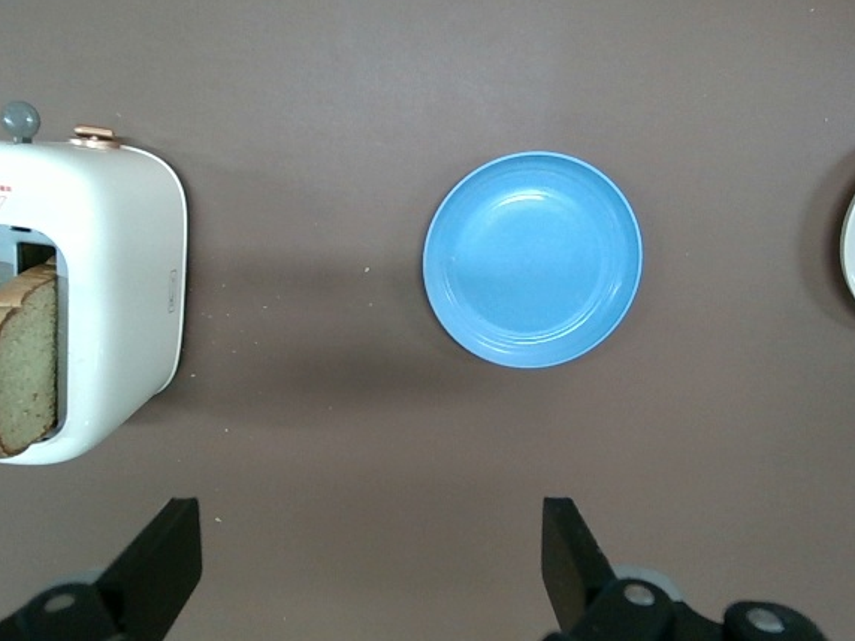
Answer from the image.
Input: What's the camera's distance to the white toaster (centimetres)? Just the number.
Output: 40.6
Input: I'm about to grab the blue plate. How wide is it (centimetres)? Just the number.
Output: 19.9
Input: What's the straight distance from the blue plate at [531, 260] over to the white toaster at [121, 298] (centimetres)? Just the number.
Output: 34.5
